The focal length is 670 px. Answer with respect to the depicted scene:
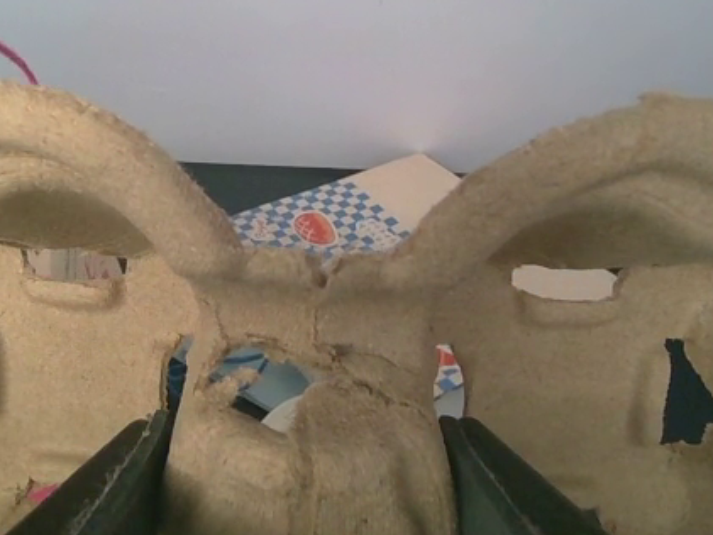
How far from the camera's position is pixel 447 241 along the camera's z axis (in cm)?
7.2

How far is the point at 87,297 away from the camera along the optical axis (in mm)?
113

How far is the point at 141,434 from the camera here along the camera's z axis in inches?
3.27

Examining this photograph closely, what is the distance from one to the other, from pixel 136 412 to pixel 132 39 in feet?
2.070

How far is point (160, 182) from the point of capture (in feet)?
0.229

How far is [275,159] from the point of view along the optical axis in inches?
30.23

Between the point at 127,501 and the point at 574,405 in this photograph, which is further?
the point at 574,405

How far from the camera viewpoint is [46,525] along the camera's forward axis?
0.061 meters

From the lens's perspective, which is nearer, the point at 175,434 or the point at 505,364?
the point at 175,434

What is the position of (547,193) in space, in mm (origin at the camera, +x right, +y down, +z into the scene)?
(19, -8, 70)

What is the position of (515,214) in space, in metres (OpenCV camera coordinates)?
(0.016, -0.006, 0.071)

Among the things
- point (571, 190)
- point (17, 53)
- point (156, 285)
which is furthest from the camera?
point (17, 53)

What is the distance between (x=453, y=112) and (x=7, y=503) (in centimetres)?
64.7

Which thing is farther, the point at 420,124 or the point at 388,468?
the point at 420,124

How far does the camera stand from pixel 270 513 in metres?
0.073

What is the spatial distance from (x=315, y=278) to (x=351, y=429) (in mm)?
17

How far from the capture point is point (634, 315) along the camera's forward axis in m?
0.115

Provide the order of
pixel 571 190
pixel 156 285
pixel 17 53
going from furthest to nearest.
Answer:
pixel 17 53 > pixel 156 285 > pixel 571 190

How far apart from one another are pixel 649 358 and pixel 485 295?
0.029m

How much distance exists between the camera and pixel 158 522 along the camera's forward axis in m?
0.085

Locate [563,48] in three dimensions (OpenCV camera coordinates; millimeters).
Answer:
(200, -214, 654)

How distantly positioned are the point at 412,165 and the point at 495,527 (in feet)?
2.224

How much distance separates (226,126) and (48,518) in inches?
27.88
